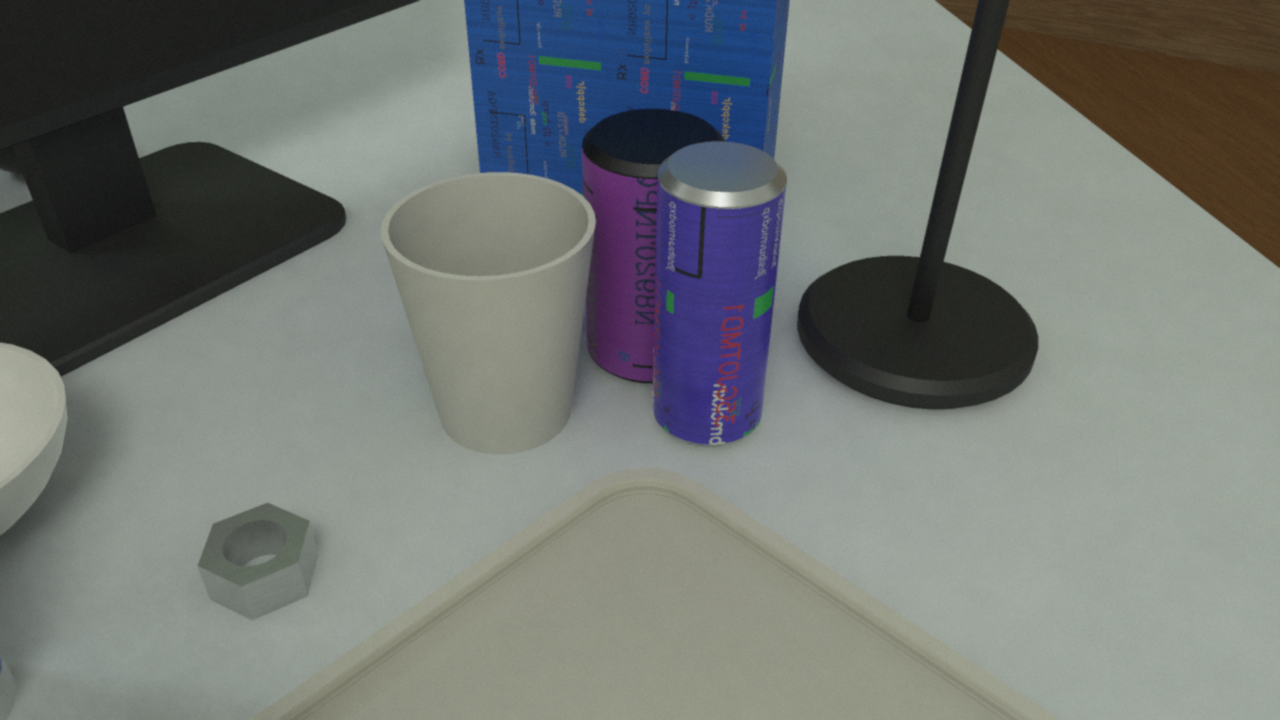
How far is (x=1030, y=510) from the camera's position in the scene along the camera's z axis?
461 millimetres

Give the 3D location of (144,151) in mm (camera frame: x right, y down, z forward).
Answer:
(-343, -145, 726)

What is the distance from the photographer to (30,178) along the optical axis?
0.583 metres

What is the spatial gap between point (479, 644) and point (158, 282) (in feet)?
1.025

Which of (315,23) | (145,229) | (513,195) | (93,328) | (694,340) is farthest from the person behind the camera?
(315,23)

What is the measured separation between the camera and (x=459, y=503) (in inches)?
18.13

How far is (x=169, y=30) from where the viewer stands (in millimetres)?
588

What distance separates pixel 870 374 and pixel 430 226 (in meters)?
0.221

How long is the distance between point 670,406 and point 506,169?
0.614 ft

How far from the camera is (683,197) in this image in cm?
41.4

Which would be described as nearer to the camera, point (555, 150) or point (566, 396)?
point (566, 396)

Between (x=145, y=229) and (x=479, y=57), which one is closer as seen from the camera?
(x=479, y=57)

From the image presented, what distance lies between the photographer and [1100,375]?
537mm

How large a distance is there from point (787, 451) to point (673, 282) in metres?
0.105

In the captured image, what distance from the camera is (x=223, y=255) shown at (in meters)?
0.601

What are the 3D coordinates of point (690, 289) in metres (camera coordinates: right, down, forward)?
(0.021, -0.029, 0.436)

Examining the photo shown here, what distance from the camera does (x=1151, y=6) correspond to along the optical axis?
8.479 ft
